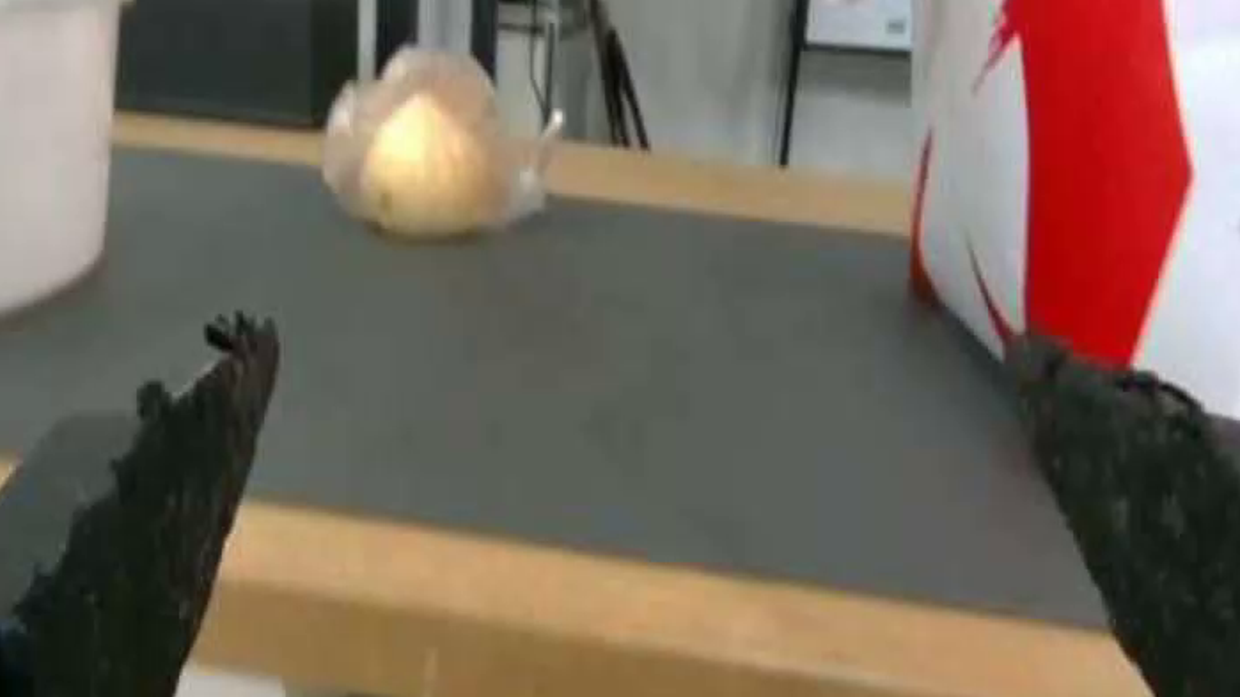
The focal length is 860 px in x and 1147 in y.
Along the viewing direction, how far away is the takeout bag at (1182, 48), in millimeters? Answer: The takeout bag at (1182, 48) sits about 234 millimeters away.
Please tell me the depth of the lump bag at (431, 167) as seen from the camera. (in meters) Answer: About 0.47 meters.
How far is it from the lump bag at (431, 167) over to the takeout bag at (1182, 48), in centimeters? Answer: About 34 centimeters, straight-line.
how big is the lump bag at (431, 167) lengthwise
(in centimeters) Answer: It's 13 centimeters long.
